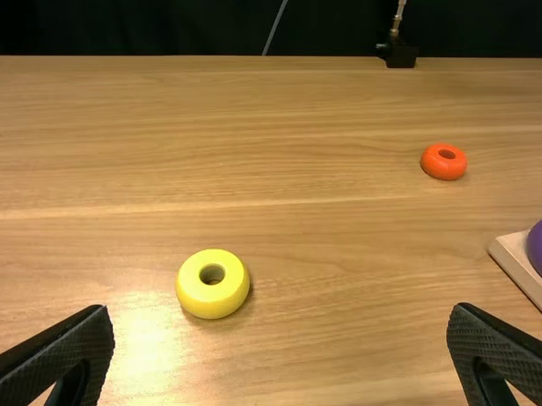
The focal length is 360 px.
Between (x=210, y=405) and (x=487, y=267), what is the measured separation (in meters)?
0.22

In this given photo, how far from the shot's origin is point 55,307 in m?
0.23

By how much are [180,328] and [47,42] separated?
526mm

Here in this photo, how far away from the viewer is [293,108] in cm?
44.7

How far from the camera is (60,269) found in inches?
9.99

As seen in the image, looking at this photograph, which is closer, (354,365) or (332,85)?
(354,365)

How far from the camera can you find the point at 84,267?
257 mm

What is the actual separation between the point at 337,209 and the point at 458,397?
0.528 feet

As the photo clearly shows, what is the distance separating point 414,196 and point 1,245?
1.128ft

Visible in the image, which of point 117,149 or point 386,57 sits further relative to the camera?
point 386,57

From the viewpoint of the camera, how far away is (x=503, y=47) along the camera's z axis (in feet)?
2.05

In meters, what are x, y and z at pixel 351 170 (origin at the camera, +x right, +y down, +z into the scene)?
(0.080, -0.032, 0.354)

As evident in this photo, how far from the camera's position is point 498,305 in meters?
0.24

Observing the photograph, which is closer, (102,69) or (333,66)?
(102,69)

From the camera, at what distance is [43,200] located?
306 mm

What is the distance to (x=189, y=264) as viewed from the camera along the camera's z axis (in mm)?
237

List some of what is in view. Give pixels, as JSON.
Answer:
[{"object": "yellow ring", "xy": [214, 283]}]

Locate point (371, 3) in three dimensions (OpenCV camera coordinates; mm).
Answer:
(157, -314, 551)
